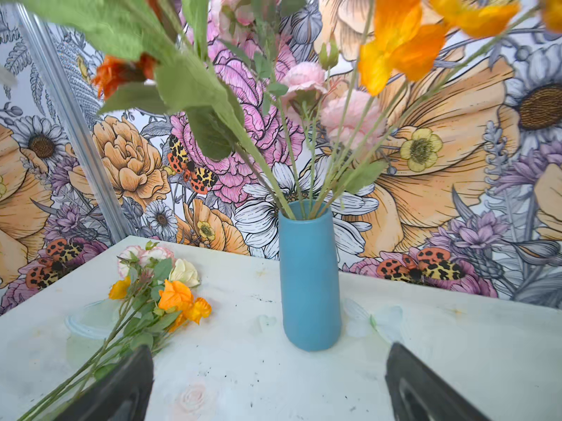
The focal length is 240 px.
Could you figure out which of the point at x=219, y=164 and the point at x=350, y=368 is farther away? point at x=219, y=164
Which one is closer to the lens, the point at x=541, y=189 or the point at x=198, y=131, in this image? point at x=198, y=131
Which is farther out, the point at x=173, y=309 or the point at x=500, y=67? point at x=173, y=309
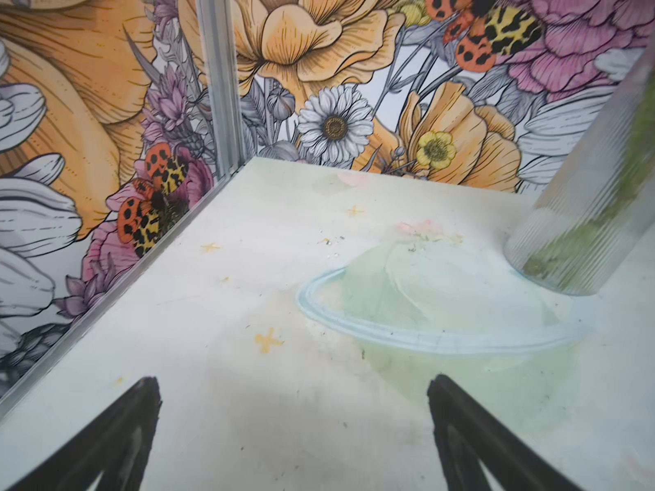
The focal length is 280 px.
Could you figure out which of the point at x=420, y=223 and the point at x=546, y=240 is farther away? point at x=420, y=223
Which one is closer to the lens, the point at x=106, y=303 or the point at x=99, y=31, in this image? point at x=99, y=31
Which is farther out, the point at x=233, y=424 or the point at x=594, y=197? point at x=594, y=197
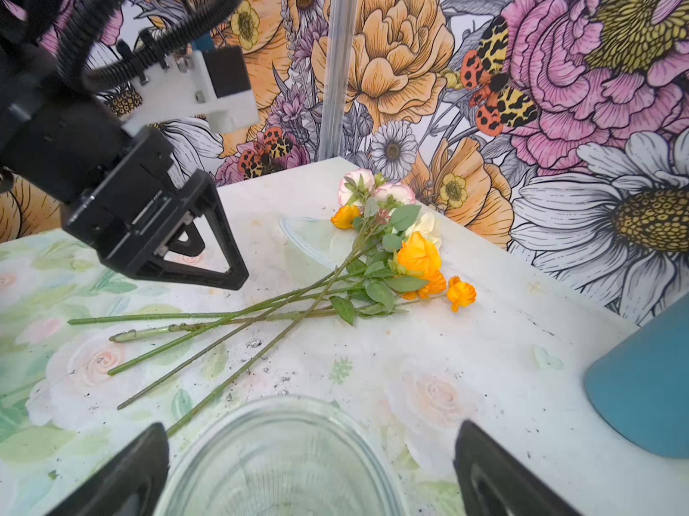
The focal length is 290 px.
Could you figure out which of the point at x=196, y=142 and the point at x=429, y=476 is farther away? point at x=196, y=142
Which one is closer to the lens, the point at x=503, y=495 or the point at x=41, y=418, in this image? point at x=503, y=495
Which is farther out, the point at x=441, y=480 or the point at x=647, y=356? point at x=647, y=356
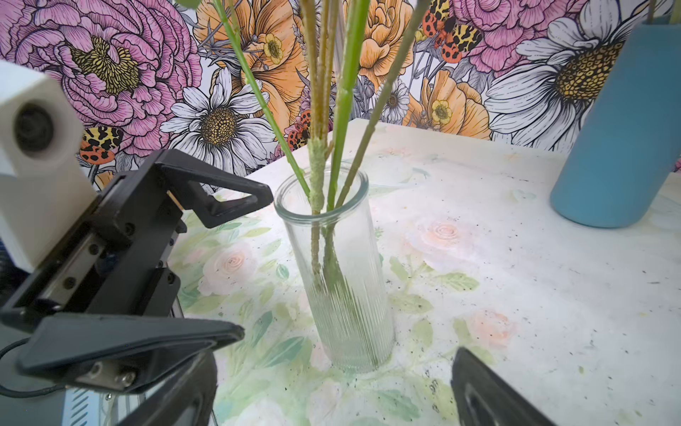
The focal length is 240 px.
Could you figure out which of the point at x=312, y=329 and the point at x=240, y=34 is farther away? point at x=240, y=34
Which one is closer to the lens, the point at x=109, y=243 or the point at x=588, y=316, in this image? point at x=109, y=243
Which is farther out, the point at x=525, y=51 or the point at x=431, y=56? point at x=431, y=56
